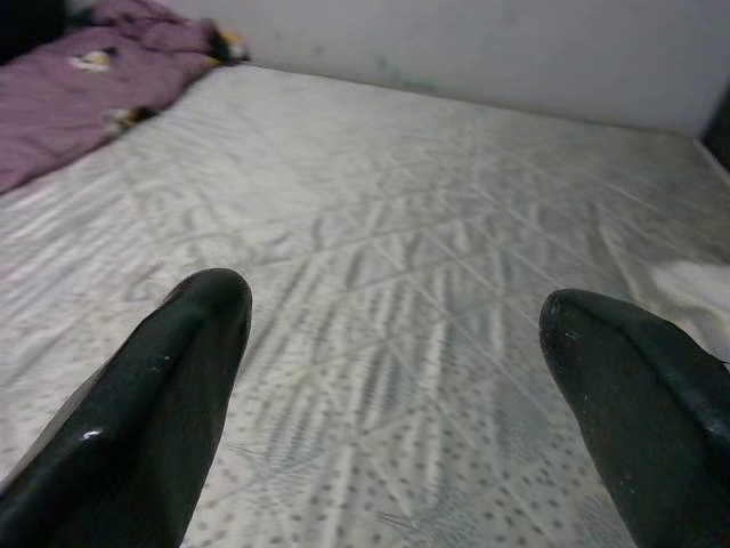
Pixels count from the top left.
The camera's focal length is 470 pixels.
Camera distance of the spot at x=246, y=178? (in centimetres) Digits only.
84.5
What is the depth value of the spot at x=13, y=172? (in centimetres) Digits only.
77.7
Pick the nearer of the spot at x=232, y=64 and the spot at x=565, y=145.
spot at x=565, y=145
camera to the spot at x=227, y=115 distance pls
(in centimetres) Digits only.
105.6
